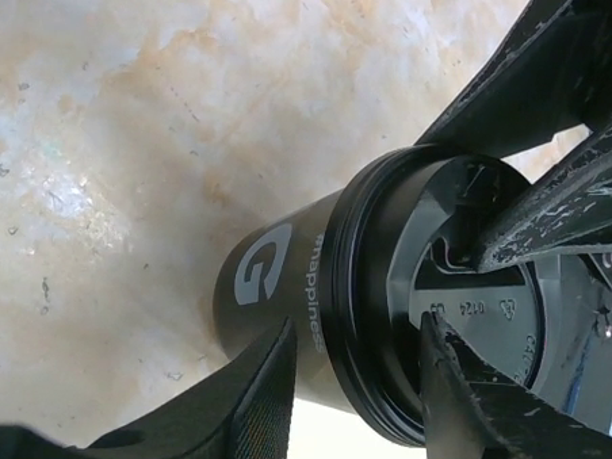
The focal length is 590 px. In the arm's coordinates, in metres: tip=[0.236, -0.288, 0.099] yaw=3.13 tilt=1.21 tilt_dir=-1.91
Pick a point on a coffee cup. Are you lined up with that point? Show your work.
Coffee cup: at (294, 279)
Spot straight below the gripper: (356, 327)
Gap right in the picture: about -0.007 m
Gap up in the picture: about 0.014 m
Picture right, in the arm's axes = (cos(yaw), sin(yaw)) = (cos(3.13), sin(3.13)) = (-1.000, 0.012)
Picture up, in the arm's axes = (-sin(yaw), cos(yaw)) = (-0.012, -1.000)
Move = gap right * picture right + gap up * picture up = -0.007 * (-1.000, 0.012) + 0.014 * (-0.012, -1.000) = (0.007, -0.014) m
New position = tip + move = (0.236, -0.288) + (0.007, -0.014) = (0.243, -0.302) m
Length of the move = sqrt(0.007^2 + (-0.014)^2) = 0.016 m
Lined up (within 0.02 m)? 0.016 < 0.02, so yes
